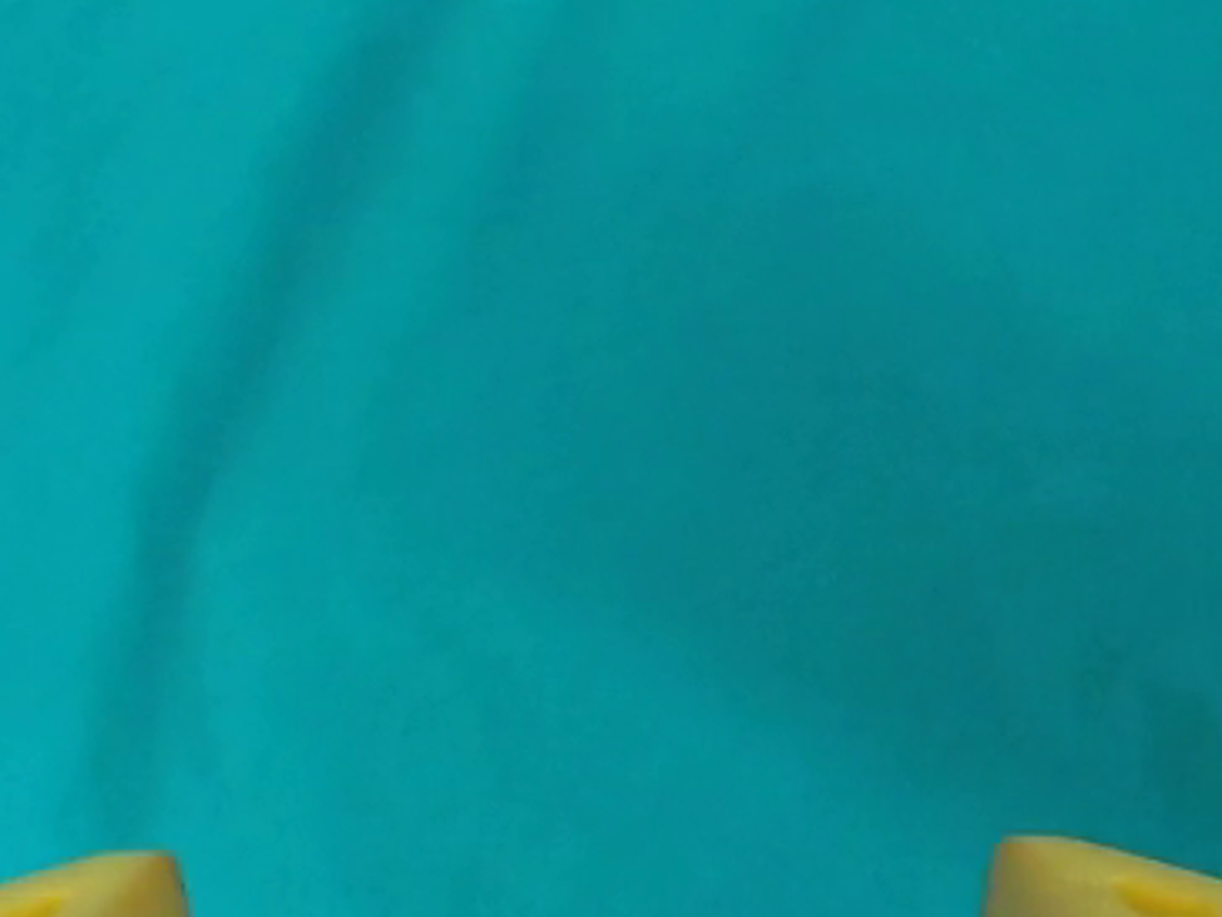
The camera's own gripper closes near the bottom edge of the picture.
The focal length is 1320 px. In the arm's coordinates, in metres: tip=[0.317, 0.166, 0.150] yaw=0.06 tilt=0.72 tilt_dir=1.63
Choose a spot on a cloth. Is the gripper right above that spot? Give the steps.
Cloth: at (565, 293)
Spot straight below the gripper: (591, 844)
Offset right in the picture ≈ -0.002 m
Offset up in the picture ≈ 0.097 m
Picture right, in the arm's axes = (cos(yaw), sin(yaw)) = (cos(0.06), sin(0.06)) = (0.998, 0.060)
Picture up, in the arm's axes = (-sin(yaw), cos(yaw)) = (-0.060, 0.998)
Move = offset right × picture right + offset up × picture up = -0.002 × (0.998, 0.060) + 0.097 × (-0.060, 0.998) = (-0.008, 0.097) m
Target = tip + move = (0.317, 0.166) + (-0.008, 0.097) = (0.309, 0.263) m
Distance to move = √((-0.008)² + 0.097²) = 0.097 m
Lined up (within 0.02 m)? 0.097 ≥ 0.02, so no
